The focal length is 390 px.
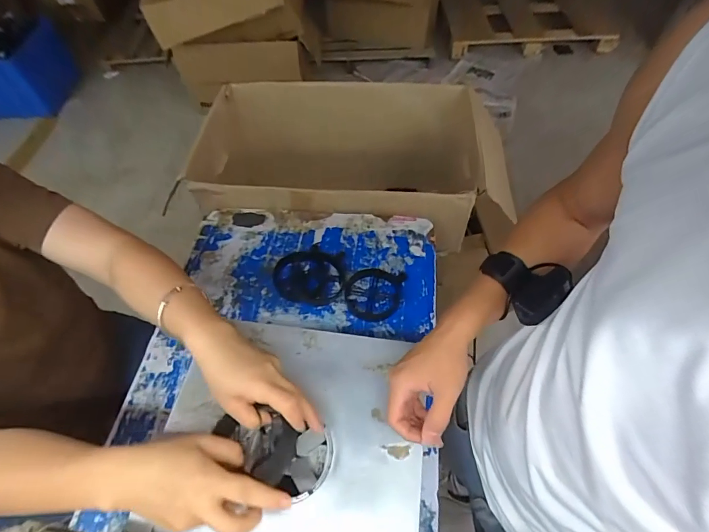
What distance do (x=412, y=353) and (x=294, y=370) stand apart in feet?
0.533

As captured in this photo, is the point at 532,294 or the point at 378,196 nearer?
the point at 532,294

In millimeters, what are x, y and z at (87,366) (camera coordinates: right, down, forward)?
(-482, 181, 700)

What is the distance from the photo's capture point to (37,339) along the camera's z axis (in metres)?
0.547

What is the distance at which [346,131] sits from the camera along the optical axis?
3.889 feet

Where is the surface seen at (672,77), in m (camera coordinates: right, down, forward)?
(0.184, -0.109, 0.225)

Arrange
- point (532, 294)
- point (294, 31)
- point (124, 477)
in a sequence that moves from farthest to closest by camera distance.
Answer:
point (294, 31), point (532, 294), point (124, 477)

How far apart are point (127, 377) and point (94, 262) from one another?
0.432 meters

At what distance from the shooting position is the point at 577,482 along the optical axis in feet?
1.050

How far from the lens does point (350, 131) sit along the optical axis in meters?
1.194

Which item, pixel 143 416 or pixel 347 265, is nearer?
pixel 143 416

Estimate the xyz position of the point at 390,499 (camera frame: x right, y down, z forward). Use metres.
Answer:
(0.038, 0.247, 0.410)

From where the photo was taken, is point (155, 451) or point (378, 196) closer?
point (155, 451)

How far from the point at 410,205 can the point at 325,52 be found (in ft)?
6.984

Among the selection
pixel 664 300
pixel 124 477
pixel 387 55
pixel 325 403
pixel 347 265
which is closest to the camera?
pixel 664 300

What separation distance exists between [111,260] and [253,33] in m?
1.915

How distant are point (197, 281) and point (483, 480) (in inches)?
23.23

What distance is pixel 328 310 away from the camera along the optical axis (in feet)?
2.339

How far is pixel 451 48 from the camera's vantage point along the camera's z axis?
8.098ft

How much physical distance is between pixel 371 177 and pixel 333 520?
1025 millimetres

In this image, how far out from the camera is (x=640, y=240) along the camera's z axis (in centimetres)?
24.4

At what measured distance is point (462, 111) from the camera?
3.757 ft

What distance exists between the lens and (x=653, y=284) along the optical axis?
0.762 feet
